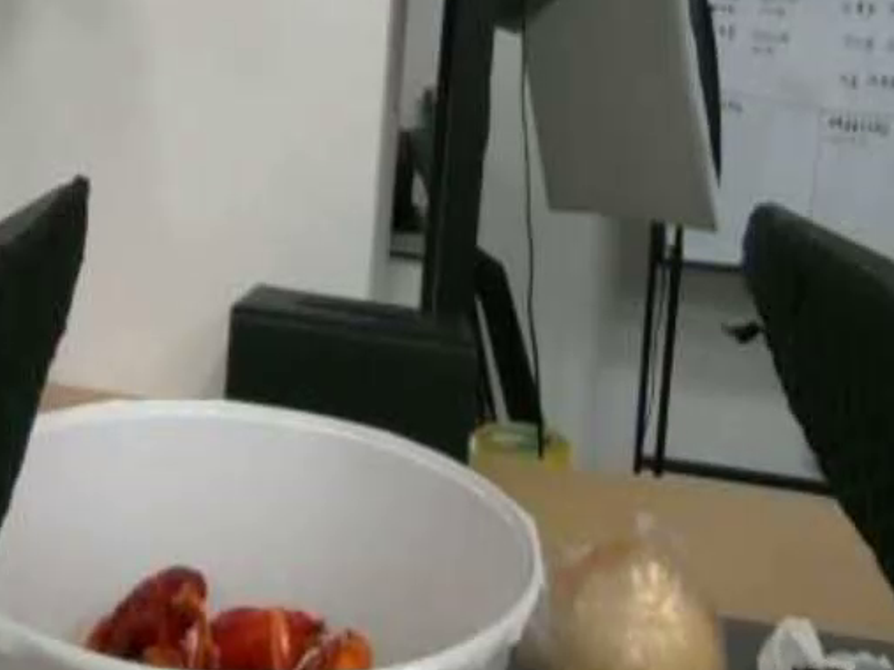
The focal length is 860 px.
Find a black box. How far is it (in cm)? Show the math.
Pixel: (379, 365)
Opposite edges: (230, 328), (477, 396)
Size in pixels = sqrt((477 - 230)**2 + (396 - 328)**2) = 256 px
True size ~ 20.0 cm
Depth = focal length * true size / size in pixels = 860 * 20.0 / 256 = 67.2 cm
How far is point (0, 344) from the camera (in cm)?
9.7
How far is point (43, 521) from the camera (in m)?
0.37
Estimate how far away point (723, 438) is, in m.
2.92
